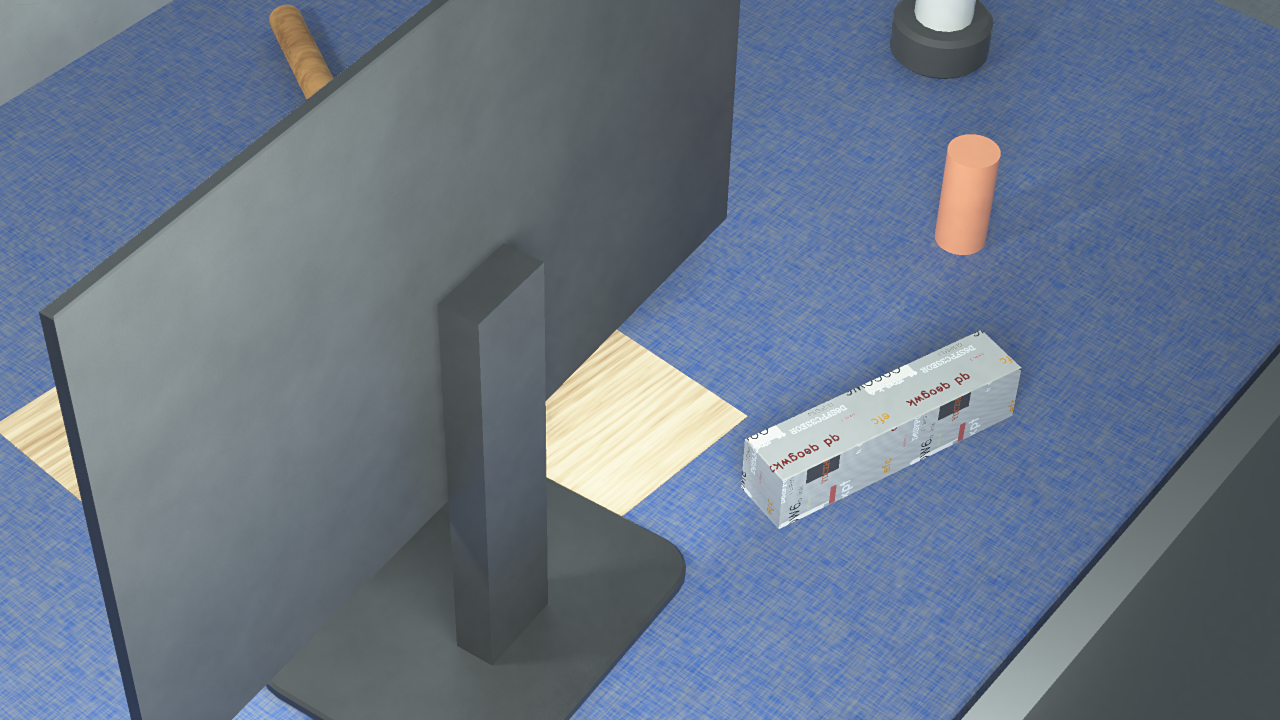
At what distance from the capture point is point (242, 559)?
1.069 m

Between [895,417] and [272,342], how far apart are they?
50.7cm

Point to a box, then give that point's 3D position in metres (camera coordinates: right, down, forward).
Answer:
(879, 428), at (0.146, 0.042, 1.397)

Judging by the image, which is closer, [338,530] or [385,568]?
[338,530]

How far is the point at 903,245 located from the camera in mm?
1584

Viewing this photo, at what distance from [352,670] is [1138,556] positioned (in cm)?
48.0

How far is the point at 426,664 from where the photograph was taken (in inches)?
51.40

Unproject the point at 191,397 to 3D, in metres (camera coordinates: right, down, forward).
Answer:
(-0.191, 0.016, 0.976)

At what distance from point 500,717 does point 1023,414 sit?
1.348 ft

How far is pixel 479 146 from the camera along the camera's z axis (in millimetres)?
1098

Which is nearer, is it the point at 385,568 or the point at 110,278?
the point at 110,278

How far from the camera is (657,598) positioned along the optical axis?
1343 millimetres

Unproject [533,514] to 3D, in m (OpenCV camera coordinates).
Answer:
(-0.059, 0.085, 1.267)

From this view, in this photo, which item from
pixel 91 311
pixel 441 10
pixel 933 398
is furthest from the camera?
pixel 933 398

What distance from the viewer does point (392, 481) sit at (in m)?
1.166

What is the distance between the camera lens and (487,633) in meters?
1.287

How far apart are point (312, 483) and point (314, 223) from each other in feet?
0.500

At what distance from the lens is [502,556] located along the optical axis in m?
1.255
